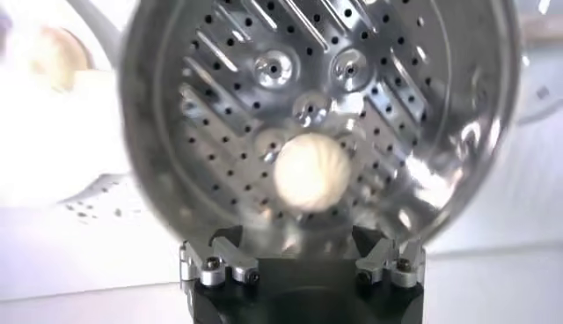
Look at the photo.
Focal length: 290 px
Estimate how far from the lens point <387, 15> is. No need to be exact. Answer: 27 cm
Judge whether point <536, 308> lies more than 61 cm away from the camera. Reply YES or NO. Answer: NO
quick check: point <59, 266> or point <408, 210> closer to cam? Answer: point <408, 210>
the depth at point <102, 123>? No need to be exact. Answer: 41 cm
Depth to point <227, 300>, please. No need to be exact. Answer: 13 cm
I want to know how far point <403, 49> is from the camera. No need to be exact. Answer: 28 cm
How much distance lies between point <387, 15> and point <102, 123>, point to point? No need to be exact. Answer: 39 cm
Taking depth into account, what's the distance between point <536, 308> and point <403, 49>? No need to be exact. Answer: 44 cm
